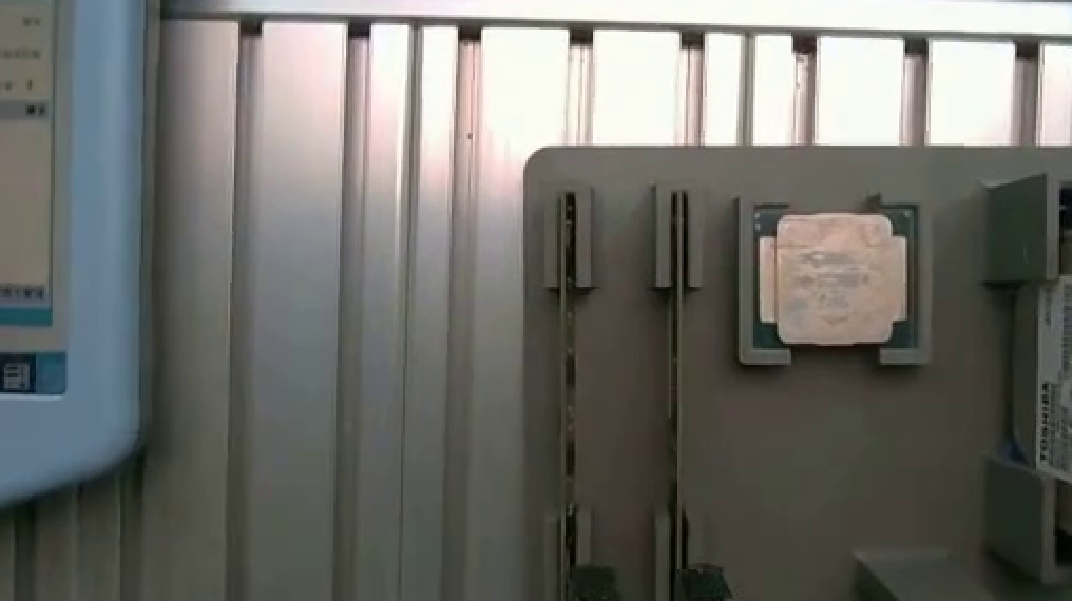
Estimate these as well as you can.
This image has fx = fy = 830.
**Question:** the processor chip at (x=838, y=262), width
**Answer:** I'd say 4.4 centimeters.

